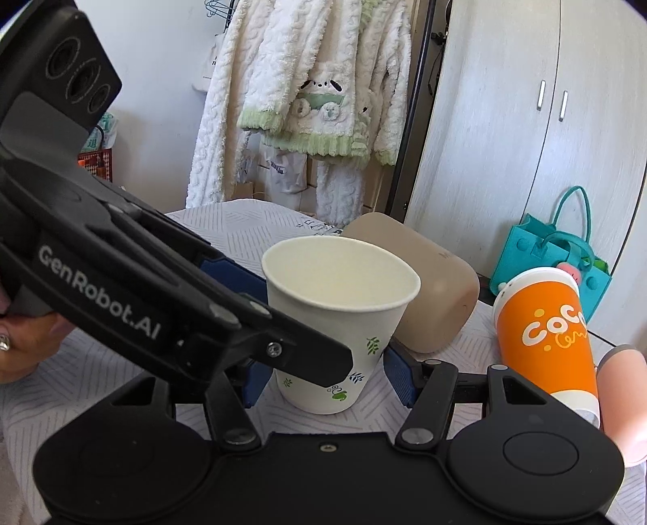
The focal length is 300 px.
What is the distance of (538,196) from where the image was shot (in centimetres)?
67.0

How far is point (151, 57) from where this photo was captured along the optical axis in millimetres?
819

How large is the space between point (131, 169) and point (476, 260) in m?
1.386

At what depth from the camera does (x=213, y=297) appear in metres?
0.072

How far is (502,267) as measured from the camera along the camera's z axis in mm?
648

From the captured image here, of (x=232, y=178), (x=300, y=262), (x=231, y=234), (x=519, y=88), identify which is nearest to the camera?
(x=300, y=262)

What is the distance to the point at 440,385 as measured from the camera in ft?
0.266

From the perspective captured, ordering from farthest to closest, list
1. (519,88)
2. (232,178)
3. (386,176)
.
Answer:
(386,176), (232,178), (519,88)

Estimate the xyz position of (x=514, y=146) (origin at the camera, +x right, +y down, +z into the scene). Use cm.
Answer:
(52.7, -37.9, 66.5)

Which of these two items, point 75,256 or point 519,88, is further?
point 519,88

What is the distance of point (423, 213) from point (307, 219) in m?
0.610

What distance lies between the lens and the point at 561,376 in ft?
0.421

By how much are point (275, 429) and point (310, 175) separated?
1.251 m

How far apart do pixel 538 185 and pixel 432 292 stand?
76.3cm

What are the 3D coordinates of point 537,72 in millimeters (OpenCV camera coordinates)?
(592, -588, 530)

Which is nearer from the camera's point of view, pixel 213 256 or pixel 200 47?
pixel 213 256

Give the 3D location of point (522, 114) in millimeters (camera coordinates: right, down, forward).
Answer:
(548, -469, 613)

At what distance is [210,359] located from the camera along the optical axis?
2.44 inches

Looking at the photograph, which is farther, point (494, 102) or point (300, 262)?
point (494, 102)

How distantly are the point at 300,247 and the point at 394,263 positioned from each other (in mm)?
45

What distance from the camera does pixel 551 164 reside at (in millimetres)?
615

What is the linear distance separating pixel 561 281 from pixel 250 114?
0.647 meters

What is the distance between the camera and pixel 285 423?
14.6 cm
